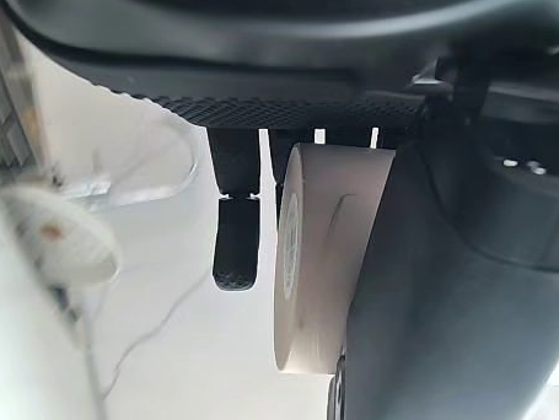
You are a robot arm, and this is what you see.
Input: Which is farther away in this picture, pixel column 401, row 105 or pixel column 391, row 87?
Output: Pixel column 401, row 105
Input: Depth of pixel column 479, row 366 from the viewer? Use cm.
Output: 6.0 centimeters
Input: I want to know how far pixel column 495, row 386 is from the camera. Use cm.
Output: 6.1 centimeters
